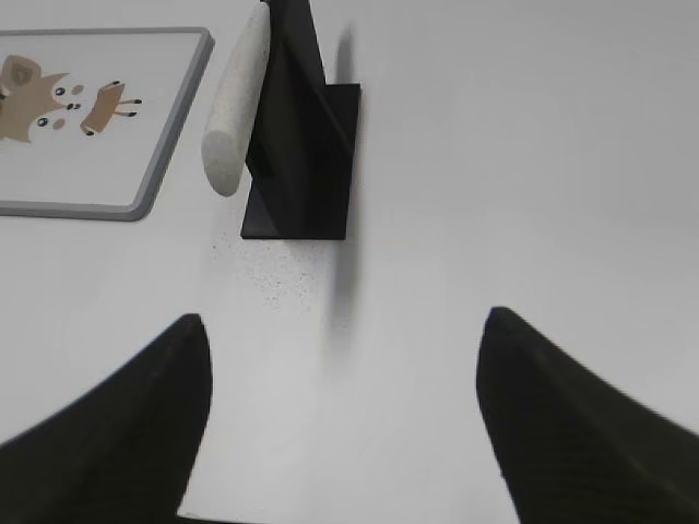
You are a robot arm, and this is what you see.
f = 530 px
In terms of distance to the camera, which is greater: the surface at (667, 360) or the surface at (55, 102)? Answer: surface at (55, 102)
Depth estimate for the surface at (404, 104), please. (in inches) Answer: 17.6
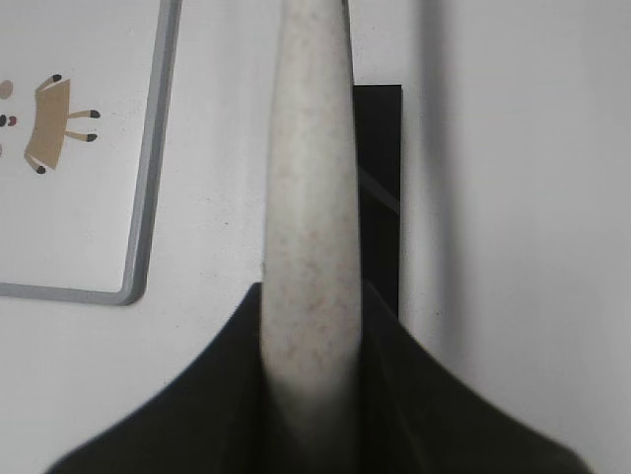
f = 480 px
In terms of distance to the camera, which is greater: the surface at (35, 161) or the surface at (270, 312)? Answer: surface at (35, 161)
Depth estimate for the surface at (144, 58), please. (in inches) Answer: 12.6
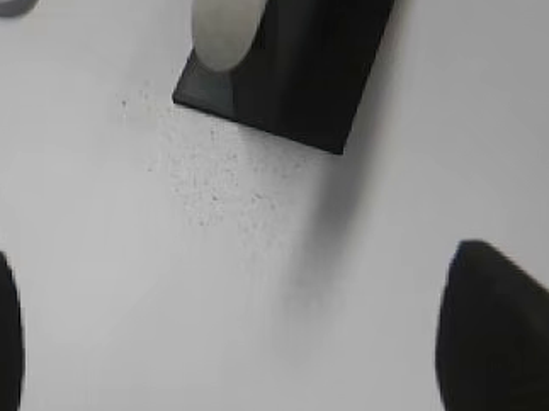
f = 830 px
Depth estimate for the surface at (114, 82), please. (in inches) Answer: 14.4
